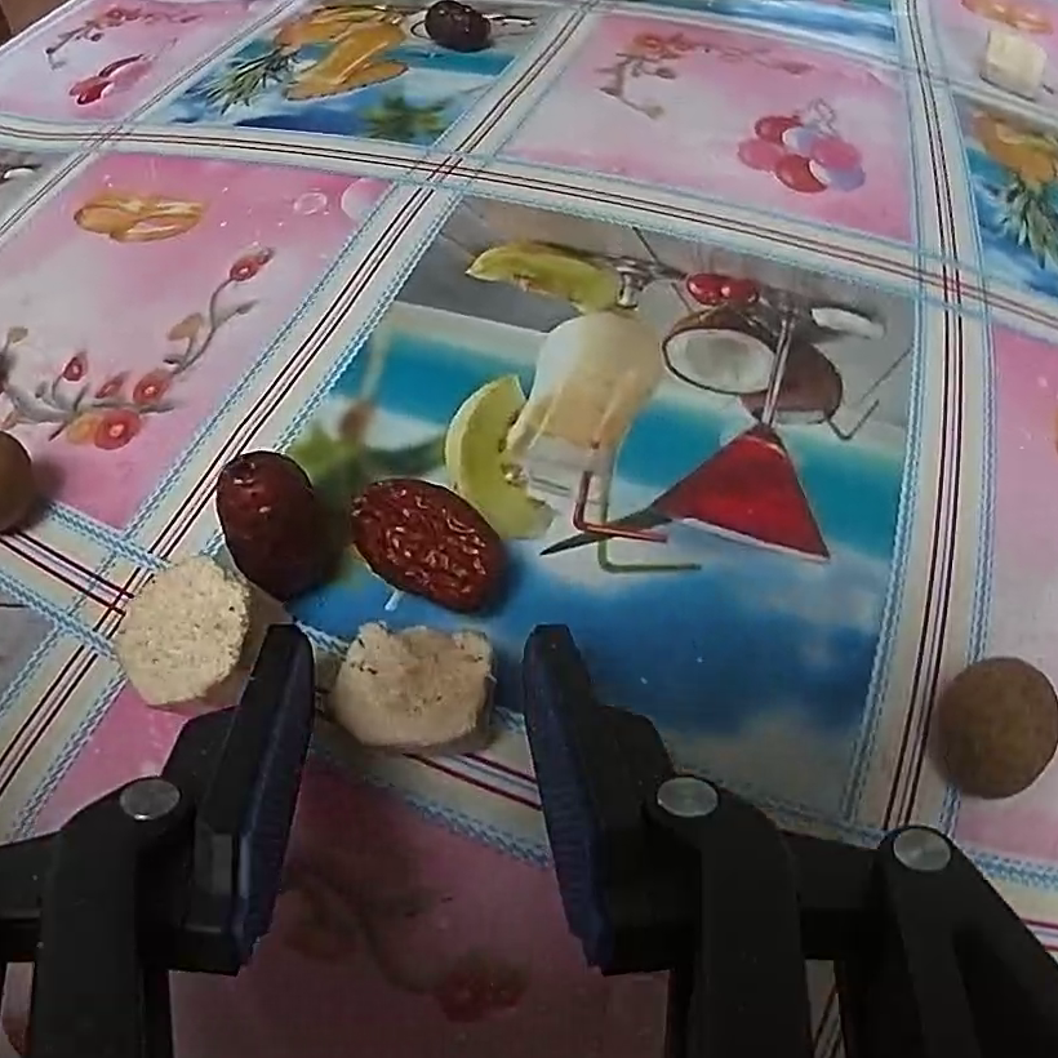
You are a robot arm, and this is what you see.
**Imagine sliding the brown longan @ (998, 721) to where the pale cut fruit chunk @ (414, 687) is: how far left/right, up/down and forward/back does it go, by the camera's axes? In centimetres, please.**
Left by 9.0 centimetres / up by 0.7 centimetres / forward by 2.2 centimetres.

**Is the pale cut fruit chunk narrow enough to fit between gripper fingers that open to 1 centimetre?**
No.

